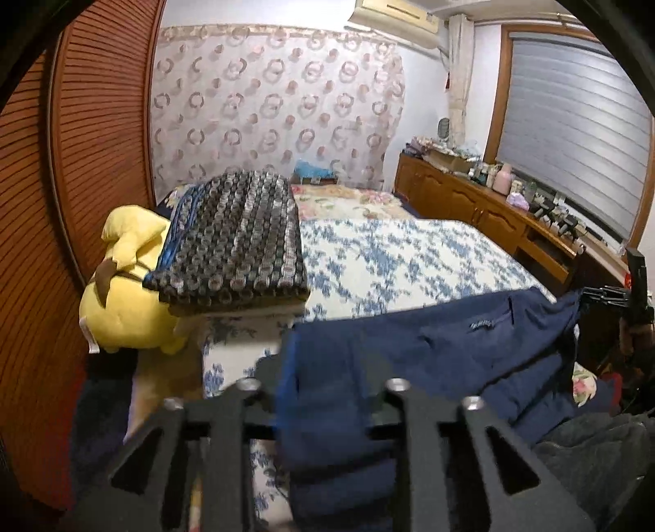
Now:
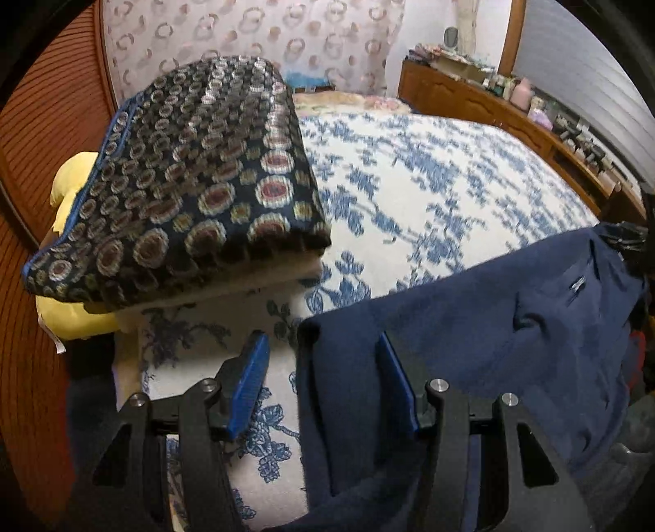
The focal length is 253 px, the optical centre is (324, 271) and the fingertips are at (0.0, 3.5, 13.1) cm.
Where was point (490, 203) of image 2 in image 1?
[420, 281]
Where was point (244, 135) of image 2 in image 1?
[274, 241]
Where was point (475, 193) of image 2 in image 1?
[410, 275]
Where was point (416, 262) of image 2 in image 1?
[356, 312]
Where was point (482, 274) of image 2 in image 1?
[393, 318]
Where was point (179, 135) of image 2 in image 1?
[236, 230]
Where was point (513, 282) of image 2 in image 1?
[416, 322]
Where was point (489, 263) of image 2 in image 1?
[401, 313]
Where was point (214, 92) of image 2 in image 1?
[251, 200]
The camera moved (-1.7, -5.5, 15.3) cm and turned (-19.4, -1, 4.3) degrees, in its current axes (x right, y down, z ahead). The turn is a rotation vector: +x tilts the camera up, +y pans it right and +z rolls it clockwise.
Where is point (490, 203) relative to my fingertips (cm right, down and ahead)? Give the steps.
Same point in image 1: (420, 281)
Lens distortion: too large to triangulate
Depth ≈ 21.8 cm
Right of the camera ≈ 17.5 cm
Down from the camera ≈ -7.2 cm
From the fingertips = (right, down, depth) - fingertips = (17.5, -7.2, 21.8) - (0.0, 3.5, 13.1) = (17.5, -10.7, 8.7) cm
Is that point where the fingertips would close? no
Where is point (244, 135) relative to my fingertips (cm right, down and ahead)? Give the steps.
Same point in image 1: (274, 241)
Lens distortion: too large to triangulate
Depth ≈ 13.7 cm
Right of the camera ≈ -5.1 cm
Down from the camera ≈ -8.6 cm
From the fingertips = (right, down, depth) - fingertips = (-5.1, -8.6, 13.7) - (0.0, 3.5, 13.1) = (-5.1, -12.1, 0.6) cm
Is that point where the fingertips would close? no
